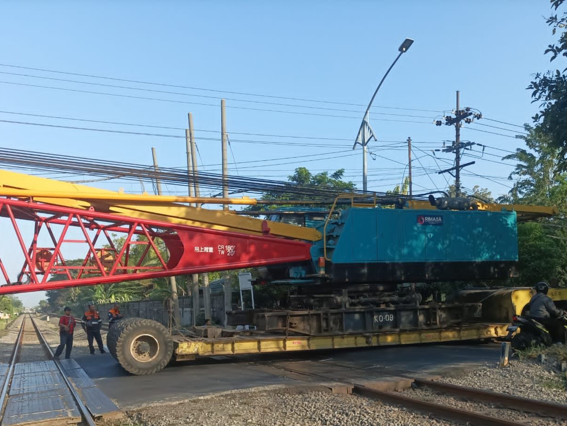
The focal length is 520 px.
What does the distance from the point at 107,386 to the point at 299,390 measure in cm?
387

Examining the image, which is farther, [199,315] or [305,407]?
[199,315]

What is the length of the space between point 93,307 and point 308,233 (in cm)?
769

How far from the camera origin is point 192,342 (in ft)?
40.0

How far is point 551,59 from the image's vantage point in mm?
11069

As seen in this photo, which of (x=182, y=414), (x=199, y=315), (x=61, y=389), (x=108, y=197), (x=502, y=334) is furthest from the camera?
(x=199, y=315)

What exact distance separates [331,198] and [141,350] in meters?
10.1

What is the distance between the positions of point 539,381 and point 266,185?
10281 millimetres

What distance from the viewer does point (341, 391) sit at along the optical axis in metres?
9.16

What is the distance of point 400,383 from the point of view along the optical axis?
31.1 ft

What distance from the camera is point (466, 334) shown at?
15120mm

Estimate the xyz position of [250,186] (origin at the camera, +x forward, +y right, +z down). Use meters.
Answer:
(17.06, -1.07, -0.87)

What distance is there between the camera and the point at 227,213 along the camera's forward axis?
13.9 meters

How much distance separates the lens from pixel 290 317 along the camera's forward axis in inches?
531

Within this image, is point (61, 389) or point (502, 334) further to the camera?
point (502, 334)

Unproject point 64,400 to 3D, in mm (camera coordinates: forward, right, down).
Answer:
(8789, -3738, 3198)

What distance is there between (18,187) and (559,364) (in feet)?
37.6

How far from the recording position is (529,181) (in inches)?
1085

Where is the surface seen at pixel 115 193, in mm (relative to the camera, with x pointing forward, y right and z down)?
(12035, -3916, -444)

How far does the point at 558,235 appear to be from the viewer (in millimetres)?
21988

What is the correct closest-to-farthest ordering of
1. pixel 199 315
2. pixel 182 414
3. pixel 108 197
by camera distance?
1. pixel 182 414
2. pixel 108 197
3. pixel 199 315

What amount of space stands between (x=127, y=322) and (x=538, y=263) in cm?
1663

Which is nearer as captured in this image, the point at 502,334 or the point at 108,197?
the point at 108,197
